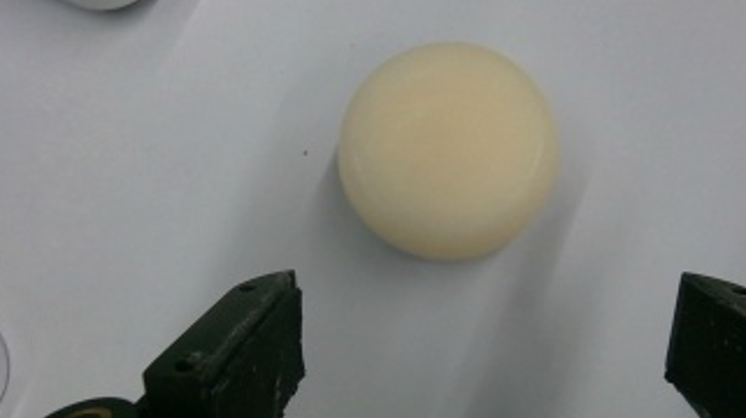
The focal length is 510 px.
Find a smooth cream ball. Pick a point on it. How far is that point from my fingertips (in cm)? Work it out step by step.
Where the fingertips would meet: pixel (484, 303), depth ≈ 11.4 cm
Smooth cream ball: pixel (447, 138), depth ≈ 14.7 cm
Forward = object depth - fingertip depth = 14.7 - 11.4 = 3.3 cm
Right of the fingertips ≈ -0.8 cm
Down from the fingertips ≈ -4.6 cm
Straight-line distance = sqrt(forward^2 + right^2 + down^2) = sqrt(3.3^2 + (-0.8)^2 + (-4.6)^2) = 5.7 cm
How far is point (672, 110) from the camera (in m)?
0.18
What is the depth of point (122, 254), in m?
0.19
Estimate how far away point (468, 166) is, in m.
0.15
